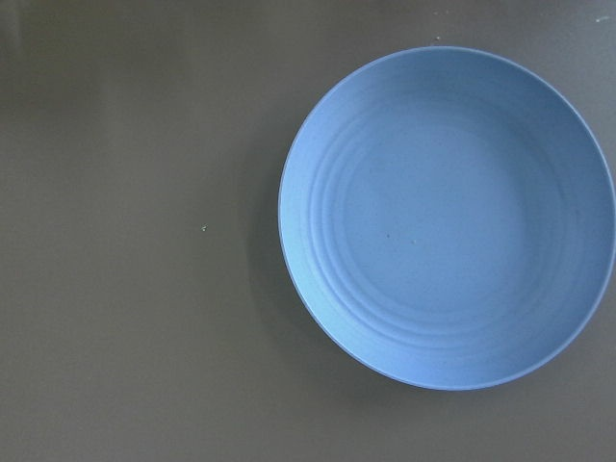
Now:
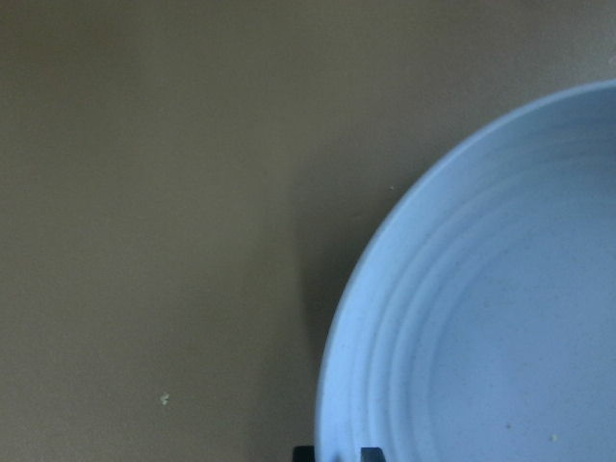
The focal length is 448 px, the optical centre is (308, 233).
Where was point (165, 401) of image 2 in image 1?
[203, 229]
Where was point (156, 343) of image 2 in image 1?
[199, 199]
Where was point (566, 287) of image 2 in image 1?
[414, 161]
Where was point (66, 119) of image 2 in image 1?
[151, 90]
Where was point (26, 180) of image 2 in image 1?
[132, 120]
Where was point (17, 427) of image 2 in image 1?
[128, 246]
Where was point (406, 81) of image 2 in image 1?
[322, 62]
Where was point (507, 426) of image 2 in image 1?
[388, 236]
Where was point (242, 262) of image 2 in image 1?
[242, 156]
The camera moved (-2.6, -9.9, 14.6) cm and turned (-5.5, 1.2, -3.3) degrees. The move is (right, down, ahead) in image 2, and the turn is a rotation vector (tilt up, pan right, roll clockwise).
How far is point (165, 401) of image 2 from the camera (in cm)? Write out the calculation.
Same point in image 1: (203, 229)
Lens distortion: small
Without the rotation = (203, 229) rotated by (5.5, -1.2, 3.3) degrees = (194, 179)
Shift in y = 179 − 401 = -222 px
Pixels from centre = 179 − 233 = -54 px
Depth = (focal length × move down − pixels from centre × move ahead) / shift = (448 × (-9.9) − (-54) × 14.6) / (-222) = (-4435.2 − (-788.4)) / (-222) = -3646.8 / (-222) = 16.4 cm
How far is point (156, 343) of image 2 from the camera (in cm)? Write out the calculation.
Same point in image 1: (199, 199)
Lens distortion: small
Without the rotation = (199, 199) rotated by (5.5, -1.2, 3.3) degrees = (191, 148)
Shift in y = 148 − 343 = -195 px
Pixels from centre = 148 − 233 = -85 px
Depth = (focal length × move down − pixels from centre × move ahead) / shift = (448 × (-9.9) − (-85) × 14.6) / (-195) = (-4435.2 − (-1241)) / (-195) = -3194.2 / (-195) = 16.4 cm
